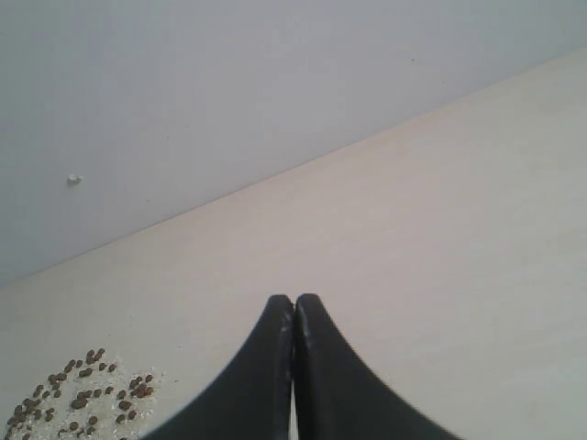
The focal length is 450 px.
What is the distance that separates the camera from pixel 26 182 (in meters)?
0.740

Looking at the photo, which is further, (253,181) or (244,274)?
(253,181)

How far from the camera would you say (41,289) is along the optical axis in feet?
2.446

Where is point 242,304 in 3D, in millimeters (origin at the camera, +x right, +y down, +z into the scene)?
(-52, 107, 476)

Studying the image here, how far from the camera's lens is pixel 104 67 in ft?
2.098

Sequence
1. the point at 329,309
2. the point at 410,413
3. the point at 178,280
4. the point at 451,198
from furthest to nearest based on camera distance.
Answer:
the point at 178,280 > the point at 451,198 > the point at 329,309 > the point at 410,413

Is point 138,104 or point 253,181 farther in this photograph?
point 253,181

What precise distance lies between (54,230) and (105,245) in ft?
0.298

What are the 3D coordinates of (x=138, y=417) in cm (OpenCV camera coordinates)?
(-13.7, 19.2, 40.8)

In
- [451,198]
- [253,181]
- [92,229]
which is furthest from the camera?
[92,229]

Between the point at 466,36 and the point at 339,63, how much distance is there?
16.9 cm

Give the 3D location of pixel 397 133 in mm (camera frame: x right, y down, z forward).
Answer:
(151, -99, 648)

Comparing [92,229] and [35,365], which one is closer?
[35,365]

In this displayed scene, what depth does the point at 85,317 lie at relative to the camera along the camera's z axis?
1.976 feet

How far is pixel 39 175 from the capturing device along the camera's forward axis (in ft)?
2.403

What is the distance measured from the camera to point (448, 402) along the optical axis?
295 mm

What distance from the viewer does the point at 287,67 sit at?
631mm

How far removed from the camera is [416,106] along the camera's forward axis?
0.655 meters

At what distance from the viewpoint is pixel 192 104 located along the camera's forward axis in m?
0.662

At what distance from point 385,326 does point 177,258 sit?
346mm

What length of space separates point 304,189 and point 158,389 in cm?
31.5

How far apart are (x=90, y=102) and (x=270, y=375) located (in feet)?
2.230

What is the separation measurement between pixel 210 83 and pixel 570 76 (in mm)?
469
